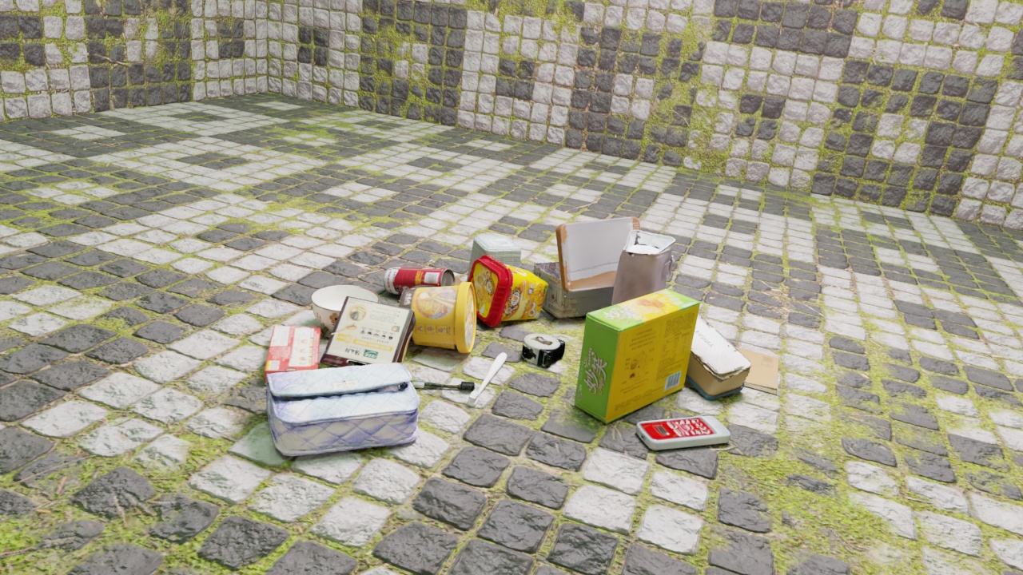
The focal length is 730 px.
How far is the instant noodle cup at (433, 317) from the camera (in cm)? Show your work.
Edge pixels: (400, 304), (475, 304)
Physical size parallel to the image plane ~ 12.7 cm
Size in pixels = 475 - 400 = 75 px
Distance from the camera = focal length * physical size / size in pixels = 730 * 12.7 / 75 = 123.6 cm
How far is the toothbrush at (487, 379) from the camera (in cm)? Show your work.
Edge pixels: (505, 352), (468, 405)
Physical size parallel to the image plane ~ 10.1 cm
Size in pixels = sqrt((505 - 468)**2 + (405 - 352)**2) = 65 px
Distance from the camera = focal length * physical size / size in pixels = 730 * 10.1 / 65 = 113.4 cm
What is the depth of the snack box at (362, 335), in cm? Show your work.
Edge pixels: (321, 362), (412, 310)
Physical size parallel to the image plane ~ 16.3 cm
Size in pixels = sqrt((412 - 321)**2 + (362 - 310)**2) = 105 px
Distance from the camera = focal length * physical size / size in pixels = 730 * 16.3 / 105 = 113.3 cm
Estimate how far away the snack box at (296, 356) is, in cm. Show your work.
Edge pixels: (265, 382), (320, 328)
Physical size parallel to the image plane ~ 11.8 cm
Size in pixels = sqrt((320 - 265)**2 + (382 - 328)**2) = 77 px
Distance from the camera = focal length * physical size / size in pixels = 730 * 11.8 / 77 = 111.9 cm
